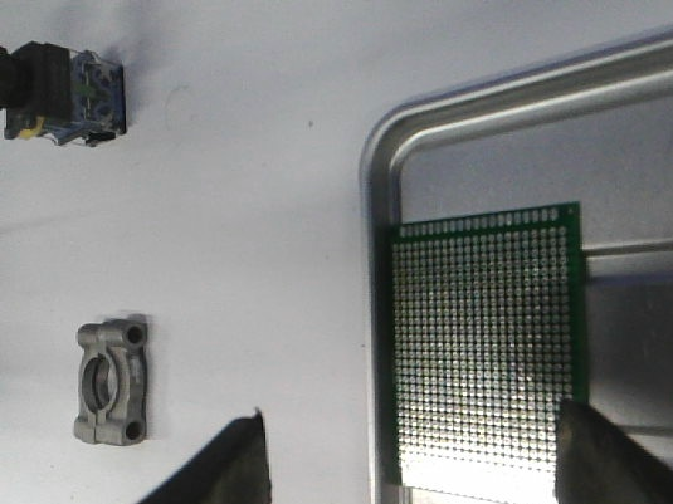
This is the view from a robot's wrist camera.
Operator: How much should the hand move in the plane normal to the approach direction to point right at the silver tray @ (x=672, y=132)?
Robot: 6.1 centimetres right, 5.3 centimetres up.
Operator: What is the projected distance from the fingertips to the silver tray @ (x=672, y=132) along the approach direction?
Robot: ~5.3 centimetres.
